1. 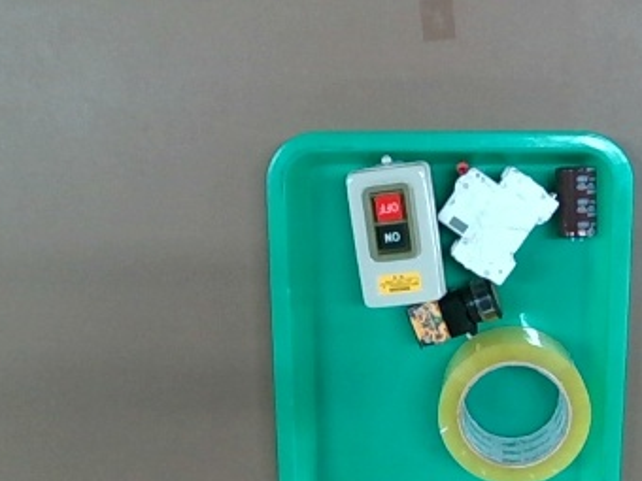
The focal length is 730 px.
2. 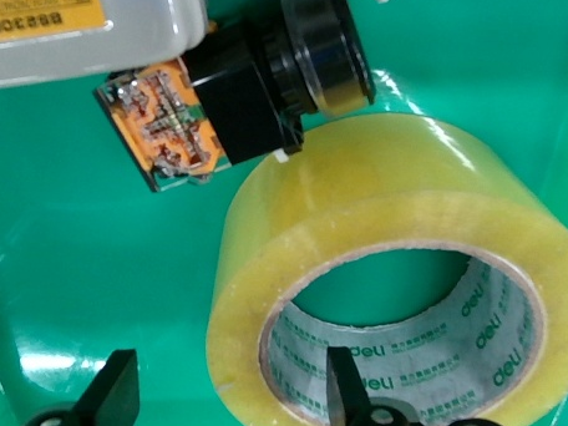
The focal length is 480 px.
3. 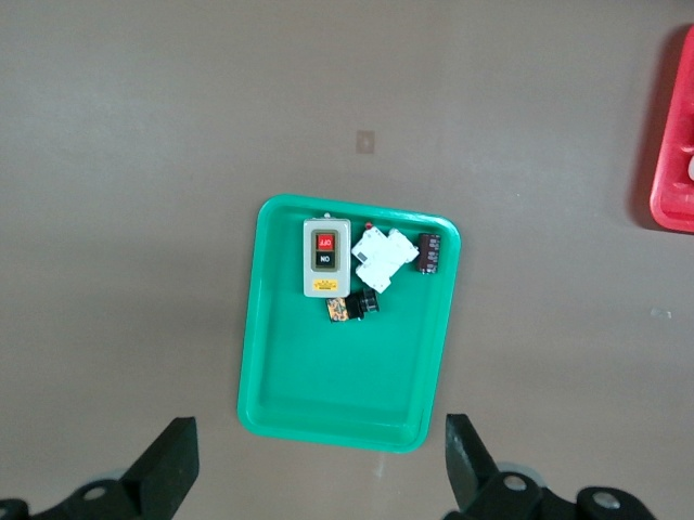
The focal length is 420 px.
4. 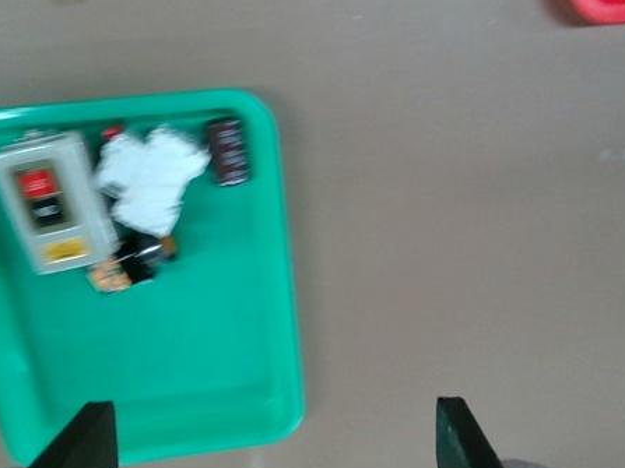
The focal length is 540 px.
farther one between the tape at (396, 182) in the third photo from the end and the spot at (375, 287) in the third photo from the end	the spot at (375, 287) in the third photo from the end
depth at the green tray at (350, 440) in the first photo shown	59 centimeters
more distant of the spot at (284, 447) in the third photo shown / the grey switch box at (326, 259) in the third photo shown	the spot at (284, 447) in the third photo shown
